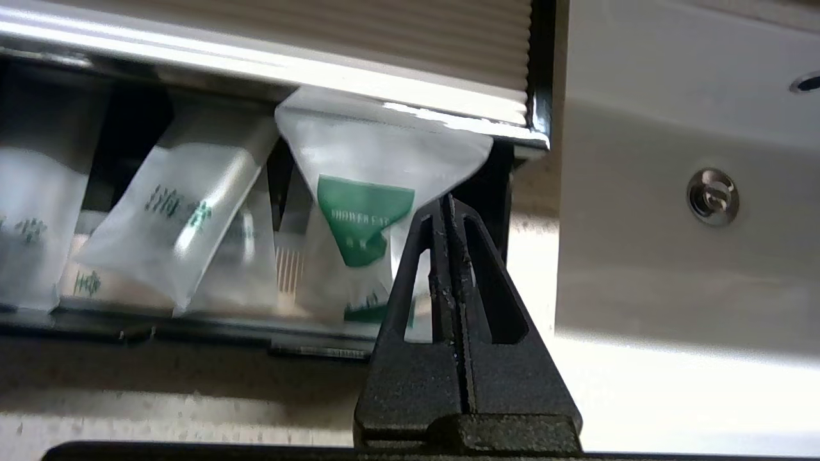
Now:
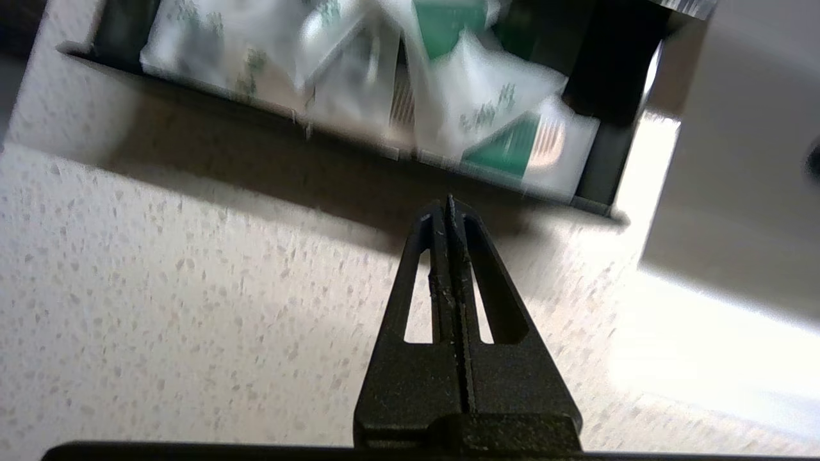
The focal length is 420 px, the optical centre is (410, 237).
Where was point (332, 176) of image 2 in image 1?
[207, 353]
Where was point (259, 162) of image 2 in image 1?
[117, 356]
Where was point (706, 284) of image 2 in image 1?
[634, 338]
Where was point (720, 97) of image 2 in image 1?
[603, 159]
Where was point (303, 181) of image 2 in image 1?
[174, 366]
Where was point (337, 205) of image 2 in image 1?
[217, 385]
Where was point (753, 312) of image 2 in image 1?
[683, 355]
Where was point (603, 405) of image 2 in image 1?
out of view
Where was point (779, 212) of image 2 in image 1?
[681, 254]
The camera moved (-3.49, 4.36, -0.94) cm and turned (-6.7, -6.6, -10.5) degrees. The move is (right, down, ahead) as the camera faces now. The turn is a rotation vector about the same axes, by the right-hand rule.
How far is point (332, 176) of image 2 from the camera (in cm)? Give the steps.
In image 1: (207, 353)
Lens distortion: small
Without the rotation = (207, 353) rotated by (6.7, 6.6, 10.5) degrees = (255, 266)
Parallax in y = 266 - 176 = 90 px
Pixels from centre = 266 - 237 = 29 px
Depth = (focal length × move down - pixels from centre × move ahead) / parallax = (420 × 4.36 - 29 × (-0.94)) / 90 = (1831.2 - (-27.26)) / 90 = 1858.46 / 90 = 20.6 cm
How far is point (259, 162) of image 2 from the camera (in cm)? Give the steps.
In image 1: (117, 356)
Lens distortion: small
Without the rotation = (117, 356) rotated by (6.7, 6.6, 10.5) degrees = (177, 252)
Parallax in y = 252 - 162 = 90 px
Pixels from centre = 252 - 237 = 15 px
Depth = (focal length × move down - pixels from centre × move ahead) / parallax = (420 × 4.36 - 15 × (-0.94)) / 90 = (1831.2 - (-14.1)) / 90 = 1845.3 / 90 = 20.5 cm
